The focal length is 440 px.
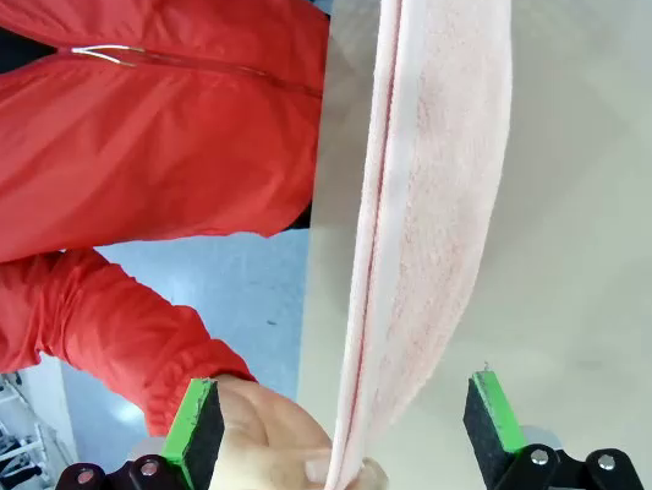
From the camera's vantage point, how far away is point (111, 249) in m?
2.430

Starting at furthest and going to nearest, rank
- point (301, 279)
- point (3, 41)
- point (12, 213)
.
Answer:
1. point (301, 279)
2. point (12, 213)
3. point (3, 41)

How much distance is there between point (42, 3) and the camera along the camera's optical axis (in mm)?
294

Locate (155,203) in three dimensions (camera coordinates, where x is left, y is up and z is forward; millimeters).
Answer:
(187, 46, 463)

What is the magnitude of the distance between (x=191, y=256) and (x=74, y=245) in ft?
5.543

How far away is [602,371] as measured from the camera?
1.510 feet

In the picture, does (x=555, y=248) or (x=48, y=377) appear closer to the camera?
(x=555, y=248)

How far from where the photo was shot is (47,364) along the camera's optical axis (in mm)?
3059

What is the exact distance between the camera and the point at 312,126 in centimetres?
62.4

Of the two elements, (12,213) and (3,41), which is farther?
(12,213)

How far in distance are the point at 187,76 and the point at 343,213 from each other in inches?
11.49

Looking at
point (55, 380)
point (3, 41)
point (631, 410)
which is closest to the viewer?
point (3, 41)

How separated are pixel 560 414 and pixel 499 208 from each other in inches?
11.02

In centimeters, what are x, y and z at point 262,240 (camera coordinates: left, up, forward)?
(26.4, 1.8, 182.9)

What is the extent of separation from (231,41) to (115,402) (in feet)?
9.148

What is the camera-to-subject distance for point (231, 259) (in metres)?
1.928

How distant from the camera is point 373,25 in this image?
0.572 m

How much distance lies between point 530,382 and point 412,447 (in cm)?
20.5

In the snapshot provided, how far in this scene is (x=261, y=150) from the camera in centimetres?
55.1

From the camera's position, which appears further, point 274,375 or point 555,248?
point 274,375

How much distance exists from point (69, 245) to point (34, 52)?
0.198 metres

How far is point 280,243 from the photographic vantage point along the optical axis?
1782mm

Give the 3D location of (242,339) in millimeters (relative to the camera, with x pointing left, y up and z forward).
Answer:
(376, -423, 1944)
